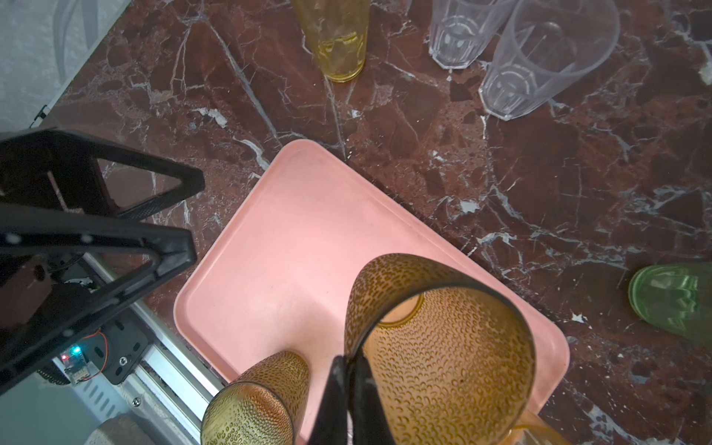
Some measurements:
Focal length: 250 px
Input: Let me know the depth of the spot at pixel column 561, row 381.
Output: 266 millimeters.
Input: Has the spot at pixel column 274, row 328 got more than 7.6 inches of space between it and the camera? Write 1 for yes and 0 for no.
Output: 1
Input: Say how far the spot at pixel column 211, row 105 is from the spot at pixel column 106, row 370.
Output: Somewhere around 341 millimeters.
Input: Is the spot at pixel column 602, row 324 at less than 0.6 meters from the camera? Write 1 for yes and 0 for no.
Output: 1
